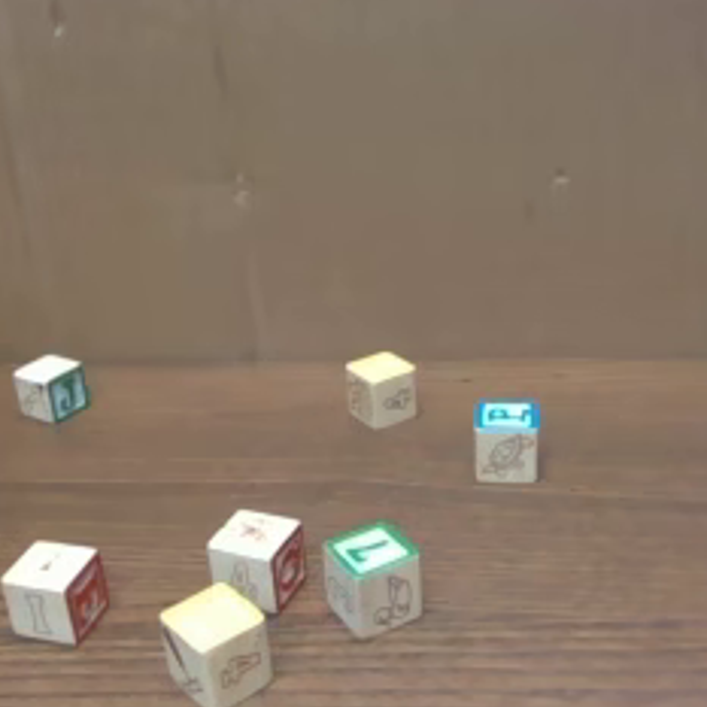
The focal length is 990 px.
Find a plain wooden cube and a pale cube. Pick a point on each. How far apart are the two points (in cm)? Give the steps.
Plain wooden cube: at (213, 623), depth ≈ 36.3 cm
Pale cube: at (383, 371), depth ≈ 55.2 cm
Gap across the image ≈ 12.8 cm
Depth gap = 55.2 − 36.3 = 18.9 cm
Straight-line distance = √(gap across the image² + depth gap²) = √(12.8² + 18.9²) = 22.8 cm
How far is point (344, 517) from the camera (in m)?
0.472
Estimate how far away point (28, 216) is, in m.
0.655
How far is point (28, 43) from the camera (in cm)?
60.4
